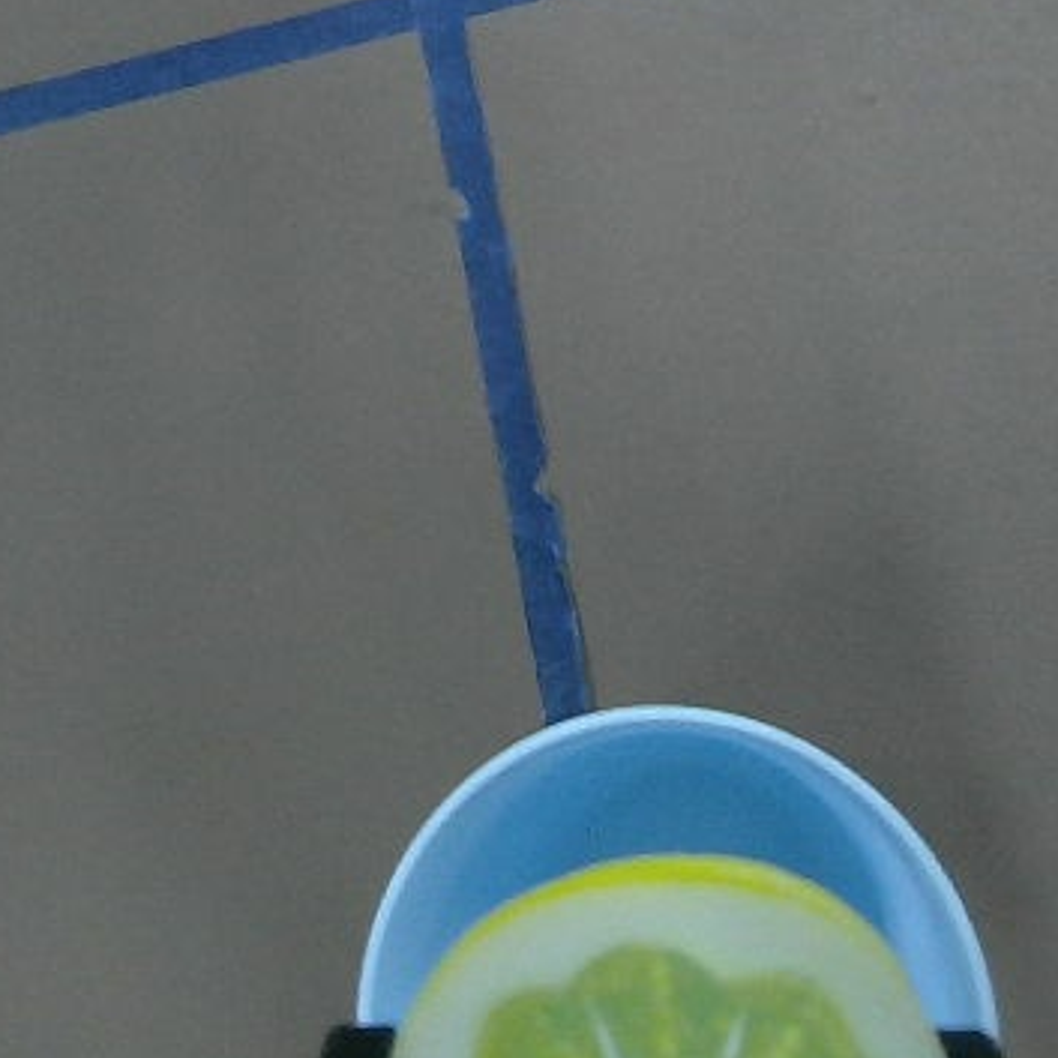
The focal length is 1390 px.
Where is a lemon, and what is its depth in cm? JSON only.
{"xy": [639, 960], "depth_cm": 13.2}
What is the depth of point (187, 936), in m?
0.261
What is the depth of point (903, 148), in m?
0.267
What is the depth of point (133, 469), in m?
0.279
